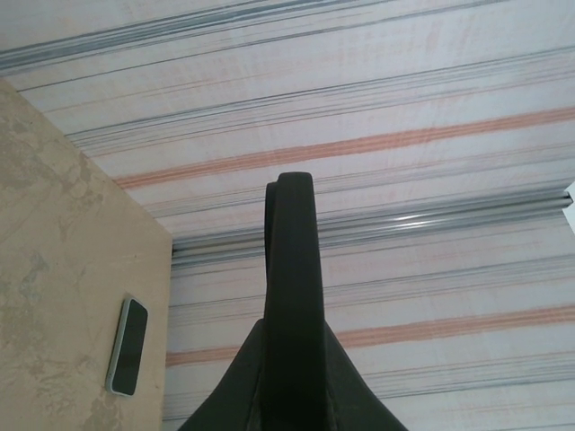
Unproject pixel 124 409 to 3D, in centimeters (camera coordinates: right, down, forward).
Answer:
(-25.7, 31.7, 55.8)

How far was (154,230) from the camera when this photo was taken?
75.6 centimetres

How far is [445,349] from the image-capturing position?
0.729 metres

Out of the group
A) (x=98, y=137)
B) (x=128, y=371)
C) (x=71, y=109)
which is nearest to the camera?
(x=71, y=109)

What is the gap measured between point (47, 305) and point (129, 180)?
264mm

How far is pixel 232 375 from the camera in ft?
0.214

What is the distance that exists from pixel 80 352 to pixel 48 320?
78 mm

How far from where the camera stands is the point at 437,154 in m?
0.646

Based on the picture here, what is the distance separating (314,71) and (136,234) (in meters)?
0.453

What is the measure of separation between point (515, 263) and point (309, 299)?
891mm

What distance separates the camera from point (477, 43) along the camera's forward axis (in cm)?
43.9

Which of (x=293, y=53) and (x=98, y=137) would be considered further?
(x=98, y=137)

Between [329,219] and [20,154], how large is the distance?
1.986ft

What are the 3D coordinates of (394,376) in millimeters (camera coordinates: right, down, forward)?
(229, 338, 719)

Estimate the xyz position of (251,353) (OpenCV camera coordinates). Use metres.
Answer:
(-0.007, 0.029, 0.071)

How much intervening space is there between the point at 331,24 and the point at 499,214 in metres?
0.666

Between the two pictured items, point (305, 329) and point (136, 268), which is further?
point (136, 268)

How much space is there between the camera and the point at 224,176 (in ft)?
2.136

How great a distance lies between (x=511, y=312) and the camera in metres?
0.744

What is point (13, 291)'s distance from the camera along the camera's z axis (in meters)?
0.390

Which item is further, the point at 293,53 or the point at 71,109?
the point at 71,109

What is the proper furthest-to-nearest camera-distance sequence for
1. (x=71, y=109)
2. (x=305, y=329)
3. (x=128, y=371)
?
(x=128, y=371) > (x=71, y=109) > (x=305, y=329)

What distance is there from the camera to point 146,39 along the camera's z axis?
392mm
